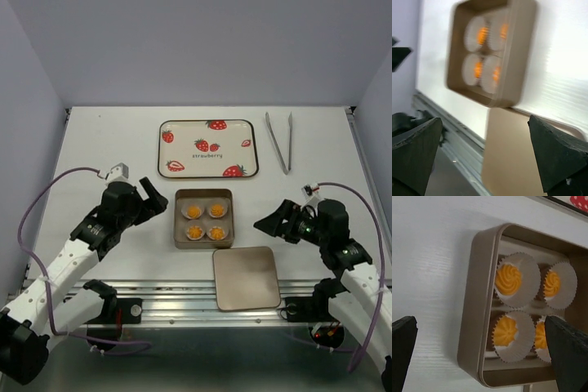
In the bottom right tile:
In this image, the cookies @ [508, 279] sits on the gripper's right.
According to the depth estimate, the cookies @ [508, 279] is 31 centimeters from the camera.
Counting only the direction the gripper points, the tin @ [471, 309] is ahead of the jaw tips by 8 centimeters.
